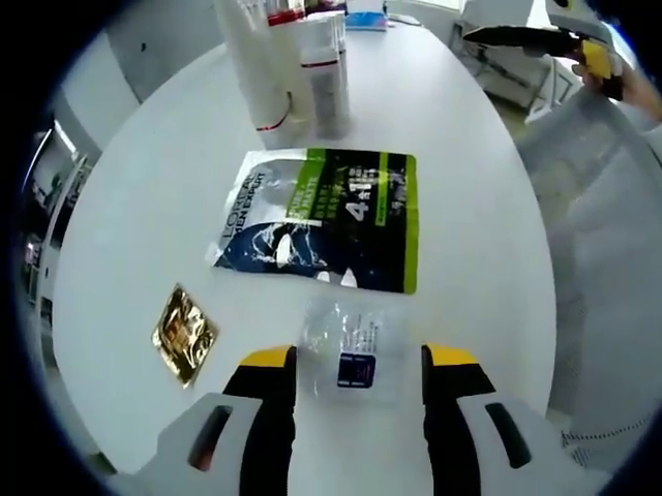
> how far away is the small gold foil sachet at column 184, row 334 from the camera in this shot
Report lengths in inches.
about 5.0in
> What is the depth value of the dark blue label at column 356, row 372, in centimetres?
about 12.2cm
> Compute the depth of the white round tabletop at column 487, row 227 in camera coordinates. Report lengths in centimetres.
about 15.5cm
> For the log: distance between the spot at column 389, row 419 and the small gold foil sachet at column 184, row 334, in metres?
about 0.164m
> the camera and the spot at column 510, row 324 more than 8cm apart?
yep
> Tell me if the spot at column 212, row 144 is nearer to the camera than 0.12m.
nope
